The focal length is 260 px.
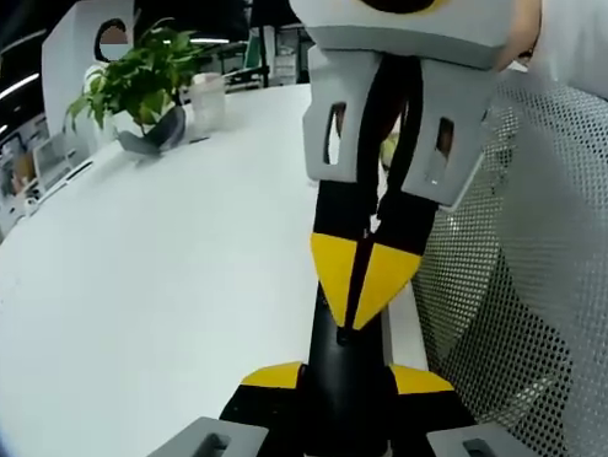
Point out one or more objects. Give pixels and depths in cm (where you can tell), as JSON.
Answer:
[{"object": "potted plant", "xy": [140, 86]}, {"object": "white table", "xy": [152, 277], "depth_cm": 19.8}, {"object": "slim black remote control", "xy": [343, 404], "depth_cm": 8.5}, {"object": "white jar", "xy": [208, 102], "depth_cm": 50.3}]

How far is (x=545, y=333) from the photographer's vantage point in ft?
0.33

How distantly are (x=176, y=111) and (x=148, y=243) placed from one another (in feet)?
1.38

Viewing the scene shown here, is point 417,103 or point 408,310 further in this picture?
point 408,310

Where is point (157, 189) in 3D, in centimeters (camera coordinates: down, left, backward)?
(-5.8, 22.3, -34.5)

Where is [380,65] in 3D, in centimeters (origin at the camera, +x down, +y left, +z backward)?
(-6.2, -2.6, -8.1)

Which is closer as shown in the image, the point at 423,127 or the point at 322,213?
the point at 423,127

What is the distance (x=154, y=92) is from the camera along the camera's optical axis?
46.7 centimetres

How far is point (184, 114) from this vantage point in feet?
1.69

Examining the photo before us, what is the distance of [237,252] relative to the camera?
0.21m

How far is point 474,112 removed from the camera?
0.233 feet

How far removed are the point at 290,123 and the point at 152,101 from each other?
339mm

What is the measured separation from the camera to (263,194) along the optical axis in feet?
0.94

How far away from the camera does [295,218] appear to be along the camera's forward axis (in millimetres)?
242

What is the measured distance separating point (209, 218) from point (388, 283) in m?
0.21

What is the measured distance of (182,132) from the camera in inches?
20.51

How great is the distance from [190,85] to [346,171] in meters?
0.56
